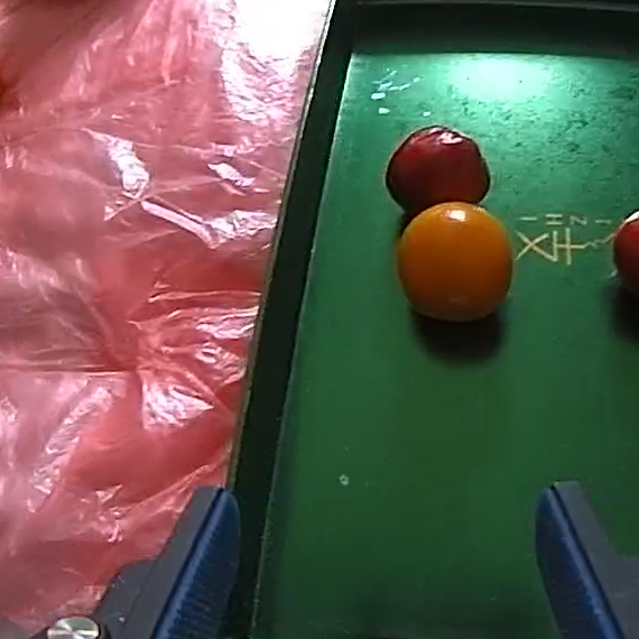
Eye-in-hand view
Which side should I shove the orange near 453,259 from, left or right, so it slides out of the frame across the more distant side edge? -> right
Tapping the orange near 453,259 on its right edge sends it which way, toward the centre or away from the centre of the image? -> toward the centre
